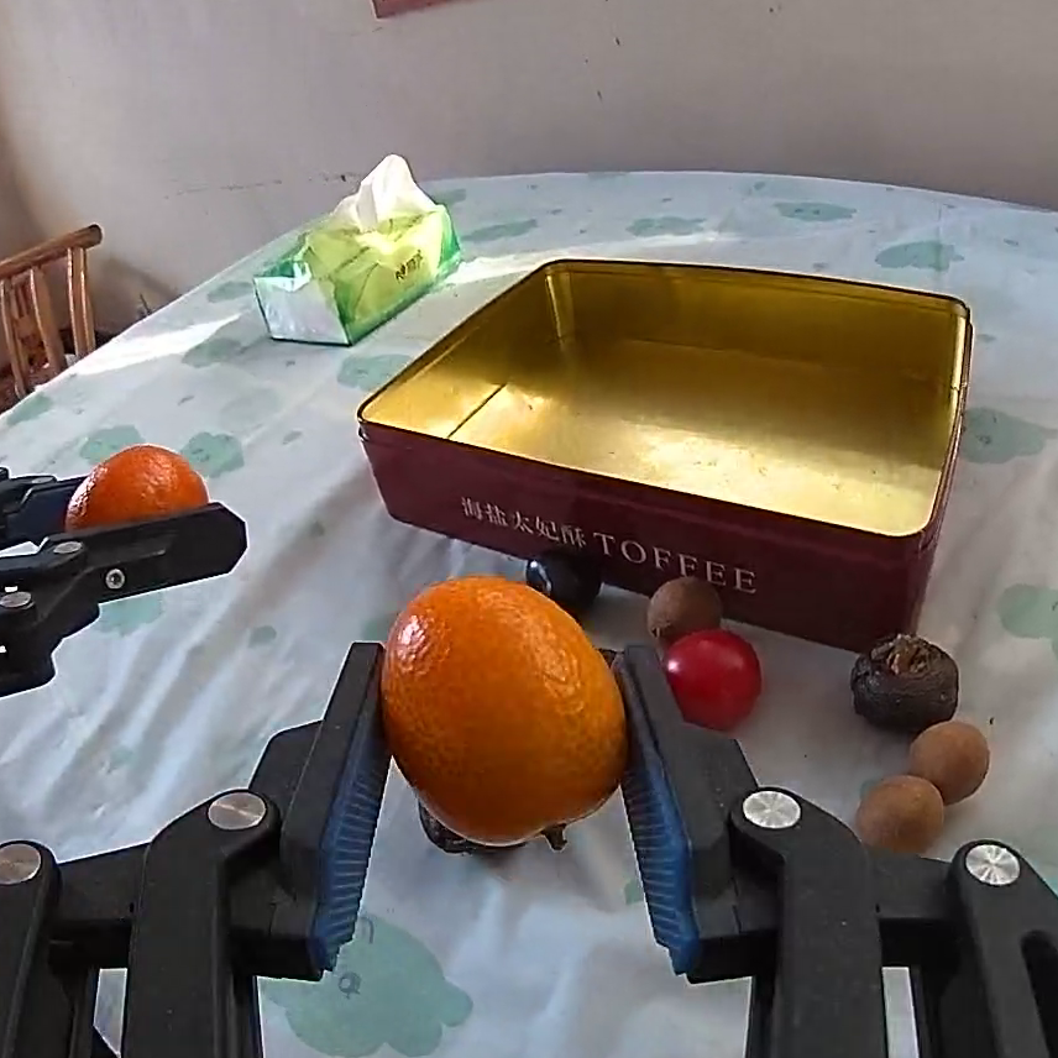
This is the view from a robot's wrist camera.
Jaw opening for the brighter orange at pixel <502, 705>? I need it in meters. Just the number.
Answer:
0.03
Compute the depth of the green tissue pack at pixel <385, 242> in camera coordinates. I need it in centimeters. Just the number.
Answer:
53
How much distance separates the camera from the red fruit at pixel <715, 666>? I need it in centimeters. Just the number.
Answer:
21
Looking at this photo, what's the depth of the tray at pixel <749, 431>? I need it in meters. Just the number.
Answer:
0.34
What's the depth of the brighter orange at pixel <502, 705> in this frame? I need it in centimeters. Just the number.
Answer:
10
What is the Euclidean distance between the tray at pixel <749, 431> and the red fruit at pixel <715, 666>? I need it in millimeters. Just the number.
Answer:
156
